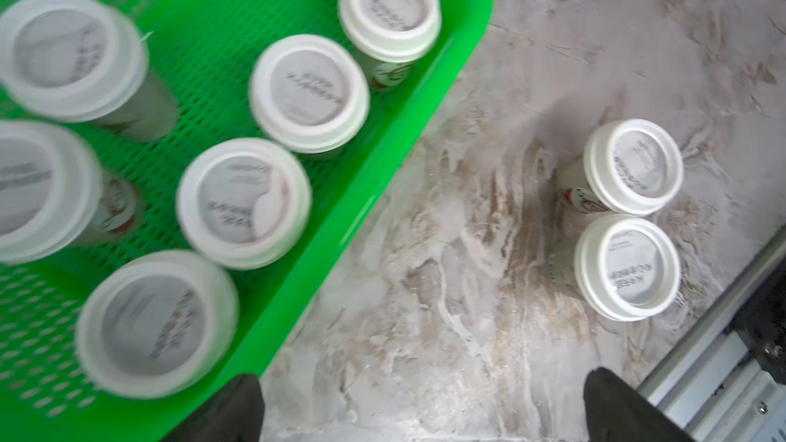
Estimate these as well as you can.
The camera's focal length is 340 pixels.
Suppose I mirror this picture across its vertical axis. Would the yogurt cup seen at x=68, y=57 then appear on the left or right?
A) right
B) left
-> A)
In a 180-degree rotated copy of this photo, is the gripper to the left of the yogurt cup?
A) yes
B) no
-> A)
